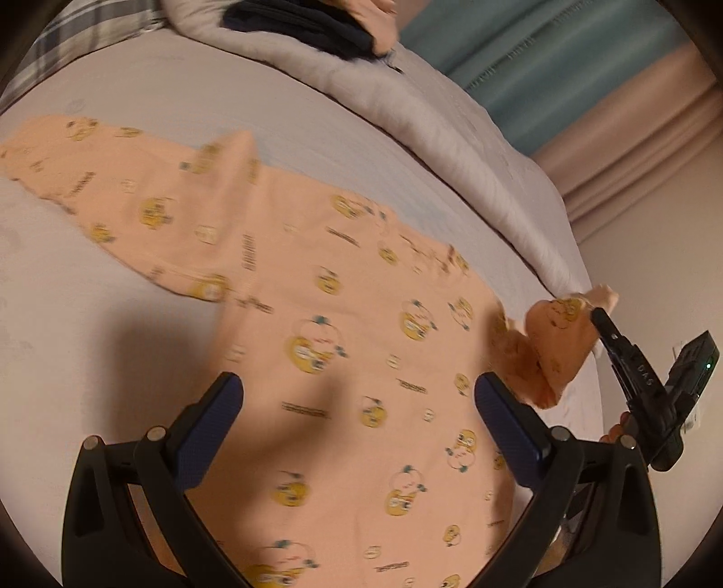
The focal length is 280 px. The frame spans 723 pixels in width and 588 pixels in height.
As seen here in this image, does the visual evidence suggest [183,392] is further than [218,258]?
No

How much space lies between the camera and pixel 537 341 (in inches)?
10.88

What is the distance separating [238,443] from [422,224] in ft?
0.967

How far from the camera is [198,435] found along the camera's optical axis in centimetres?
6.8

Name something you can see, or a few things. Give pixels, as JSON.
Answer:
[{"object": "pale bed sheet", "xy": [135, 90]}]

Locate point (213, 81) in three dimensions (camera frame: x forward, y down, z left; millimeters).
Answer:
(228, -266, 182)

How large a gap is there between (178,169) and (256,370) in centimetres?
17.0

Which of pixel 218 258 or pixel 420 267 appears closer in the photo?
pixel 218 258

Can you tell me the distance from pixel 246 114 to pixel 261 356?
257mm

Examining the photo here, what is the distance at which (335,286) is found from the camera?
0.203m

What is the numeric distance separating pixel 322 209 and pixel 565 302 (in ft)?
0.870

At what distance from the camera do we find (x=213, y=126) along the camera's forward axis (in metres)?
0.207

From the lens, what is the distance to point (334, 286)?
0.666ft

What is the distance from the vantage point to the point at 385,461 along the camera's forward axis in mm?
169

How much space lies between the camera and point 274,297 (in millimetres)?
172

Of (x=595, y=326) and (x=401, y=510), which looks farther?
(x=595, y=326)

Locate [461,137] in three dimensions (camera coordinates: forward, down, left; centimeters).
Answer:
(39.5, -27.2, -17.0)

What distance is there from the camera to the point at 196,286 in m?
0.152
